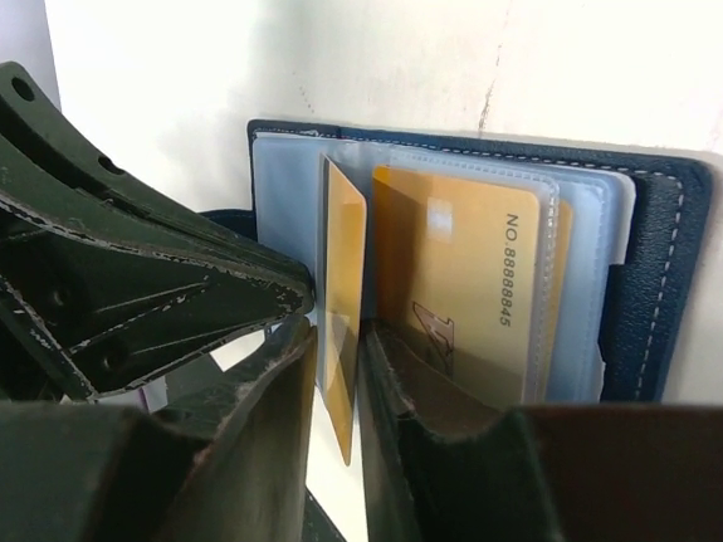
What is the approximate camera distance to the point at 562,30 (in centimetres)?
9.7

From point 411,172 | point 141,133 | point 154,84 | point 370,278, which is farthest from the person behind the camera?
point 141,133

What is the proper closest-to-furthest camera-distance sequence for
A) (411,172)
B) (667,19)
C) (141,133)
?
(667,19), (411,172), (141,133)

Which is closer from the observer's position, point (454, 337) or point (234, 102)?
point (454, 337)

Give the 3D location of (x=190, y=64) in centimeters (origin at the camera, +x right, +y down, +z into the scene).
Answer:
(-8.5, -10.2, 24.0)

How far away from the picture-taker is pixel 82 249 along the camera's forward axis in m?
0.147

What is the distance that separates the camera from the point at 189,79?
245 millimetres

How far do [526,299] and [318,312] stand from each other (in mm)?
85

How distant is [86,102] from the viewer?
0.440 meters

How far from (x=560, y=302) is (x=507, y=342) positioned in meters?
0.017

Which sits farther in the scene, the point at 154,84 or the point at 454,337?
the point at 154,84

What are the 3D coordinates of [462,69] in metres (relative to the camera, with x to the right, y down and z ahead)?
(0.024, -0.048, 0.117)

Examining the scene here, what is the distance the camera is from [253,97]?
198mm

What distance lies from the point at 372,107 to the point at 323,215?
3.8cm

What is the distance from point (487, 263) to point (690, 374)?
4.4cm

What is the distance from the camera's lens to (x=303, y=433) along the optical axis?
10.9 cm

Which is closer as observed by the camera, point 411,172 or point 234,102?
point 411,172

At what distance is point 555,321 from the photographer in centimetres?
10.5

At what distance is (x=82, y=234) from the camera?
13.4 cm

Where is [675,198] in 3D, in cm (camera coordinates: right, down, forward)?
(5.5, -1.3, 8.7)

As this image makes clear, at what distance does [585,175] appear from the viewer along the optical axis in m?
0.093

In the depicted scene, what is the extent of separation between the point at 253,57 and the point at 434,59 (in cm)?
9.7

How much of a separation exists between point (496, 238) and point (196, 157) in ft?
0.638
